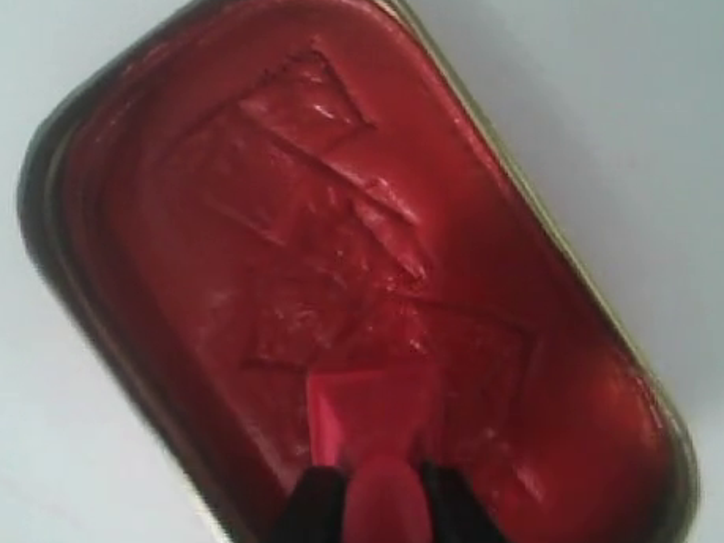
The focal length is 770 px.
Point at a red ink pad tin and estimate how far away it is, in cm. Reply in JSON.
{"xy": [275, 201], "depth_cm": 16.1}
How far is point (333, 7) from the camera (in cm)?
15.6
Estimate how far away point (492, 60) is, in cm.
16.5
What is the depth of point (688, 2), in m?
0.161
